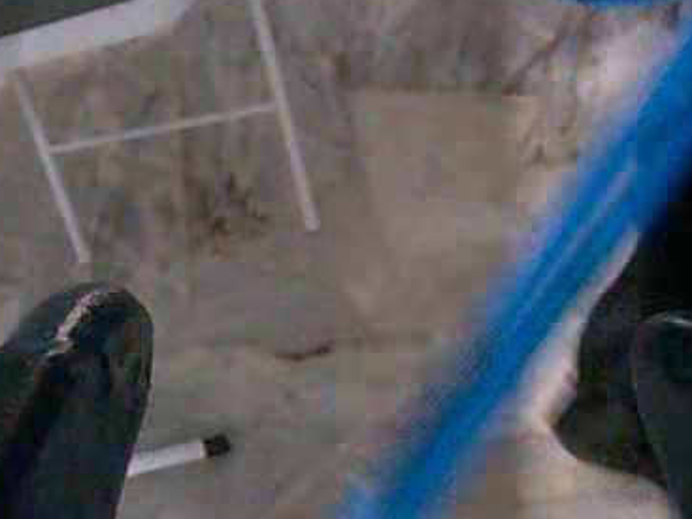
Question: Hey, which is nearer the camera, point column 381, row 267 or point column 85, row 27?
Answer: Pretty sure it's point column 85, row 27.

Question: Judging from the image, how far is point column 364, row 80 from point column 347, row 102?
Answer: 0.06 meters or so.

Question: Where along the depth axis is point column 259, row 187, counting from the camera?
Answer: Somewhere near 1.19 meters.

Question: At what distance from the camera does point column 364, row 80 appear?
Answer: 1.29 meters, roughly.

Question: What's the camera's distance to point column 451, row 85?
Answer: Point column 451, row 85 sits about 1.22 meters away.

